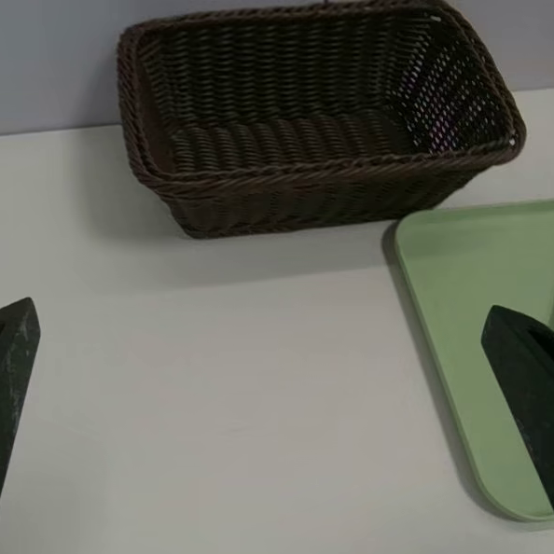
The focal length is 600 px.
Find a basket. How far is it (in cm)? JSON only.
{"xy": [319, 113], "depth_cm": 58.2}
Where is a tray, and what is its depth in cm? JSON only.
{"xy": [490, 257], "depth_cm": 50.0}
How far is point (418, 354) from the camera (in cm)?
45.6
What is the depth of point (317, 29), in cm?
52.0
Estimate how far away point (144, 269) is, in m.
0.502
